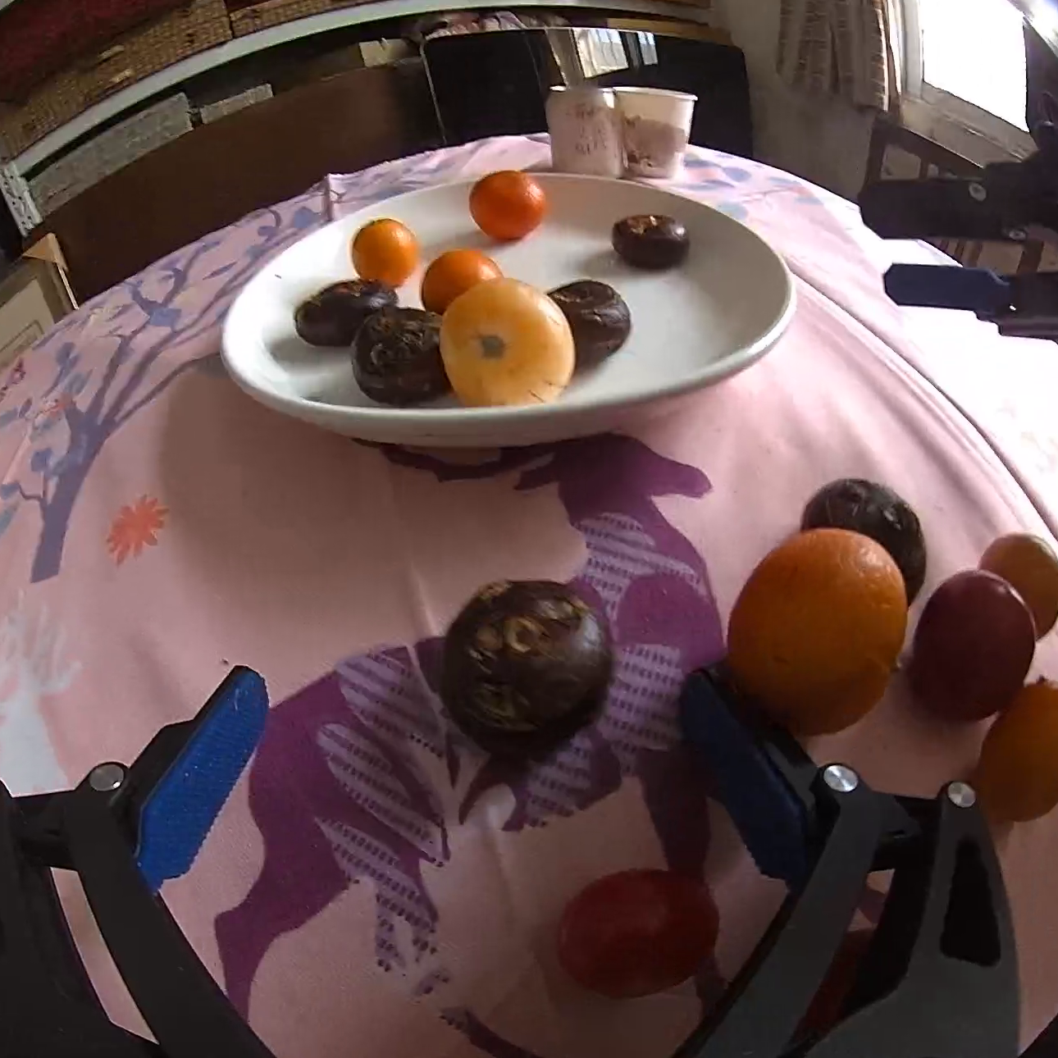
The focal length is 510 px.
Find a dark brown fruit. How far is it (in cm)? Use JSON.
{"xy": [526, 652], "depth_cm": 10.1}
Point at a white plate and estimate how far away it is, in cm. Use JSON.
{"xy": [708, 315], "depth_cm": 19.0}
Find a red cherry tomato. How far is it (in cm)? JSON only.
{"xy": [640, 930], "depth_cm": 6.6}
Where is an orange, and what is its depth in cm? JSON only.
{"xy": [817, 619], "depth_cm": 7.6}
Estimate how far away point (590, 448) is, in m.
0.163
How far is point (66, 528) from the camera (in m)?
0.182
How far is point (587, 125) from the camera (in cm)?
30.2
